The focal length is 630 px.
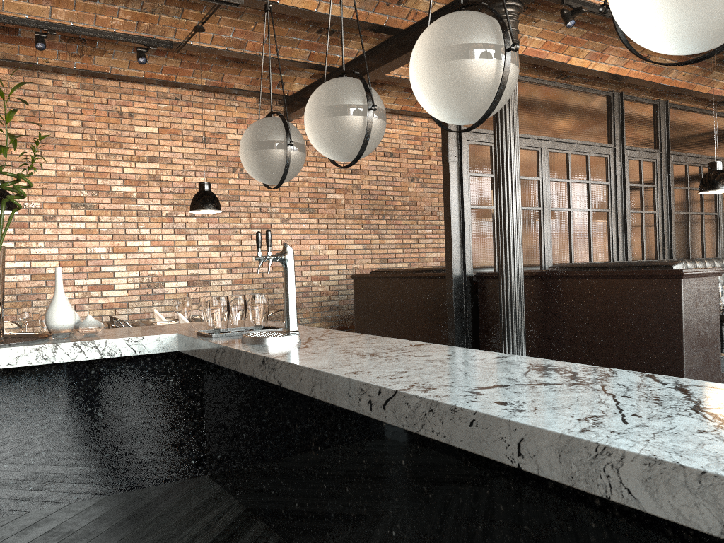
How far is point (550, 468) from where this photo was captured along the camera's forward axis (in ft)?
4.13

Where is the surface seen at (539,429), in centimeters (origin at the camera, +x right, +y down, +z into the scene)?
(36, 32, 128)

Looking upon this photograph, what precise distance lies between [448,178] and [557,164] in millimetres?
1497

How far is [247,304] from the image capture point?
355cm

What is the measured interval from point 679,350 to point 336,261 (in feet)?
17.8

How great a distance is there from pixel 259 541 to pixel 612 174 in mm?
5655

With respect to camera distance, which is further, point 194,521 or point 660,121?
point 660,121

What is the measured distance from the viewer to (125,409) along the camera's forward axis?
359 centimetres

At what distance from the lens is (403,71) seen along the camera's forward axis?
7452 mm

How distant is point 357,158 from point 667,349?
2.78 meters

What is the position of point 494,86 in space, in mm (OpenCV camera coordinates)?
(388, -541, 1835)

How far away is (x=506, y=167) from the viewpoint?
492 centimetres

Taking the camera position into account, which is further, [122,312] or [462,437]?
[122,312]

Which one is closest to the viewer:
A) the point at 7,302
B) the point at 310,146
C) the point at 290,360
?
the point at 290,360

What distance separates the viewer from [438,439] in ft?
5.14

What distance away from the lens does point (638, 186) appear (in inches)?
282

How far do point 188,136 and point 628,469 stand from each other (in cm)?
747

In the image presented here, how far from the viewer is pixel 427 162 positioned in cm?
977

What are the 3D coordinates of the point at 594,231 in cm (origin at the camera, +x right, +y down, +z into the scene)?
(251, -43, 676)

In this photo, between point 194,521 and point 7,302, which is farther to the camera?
point 7,302

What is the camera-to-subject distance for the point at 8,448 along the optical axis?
3278mm

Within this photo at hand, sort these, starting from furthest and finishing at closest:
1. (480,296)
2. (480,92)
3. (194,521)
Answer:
(480,296)
(194,521)
(480,92)

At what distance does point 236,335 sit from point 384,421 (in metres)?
1.71
